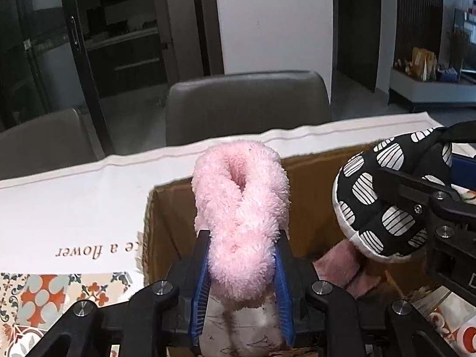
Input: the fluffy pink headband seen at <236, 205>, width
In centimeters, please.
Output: around 4.2 cm
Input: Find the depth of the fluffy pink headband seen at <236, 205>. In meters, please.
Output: around 0.114 m
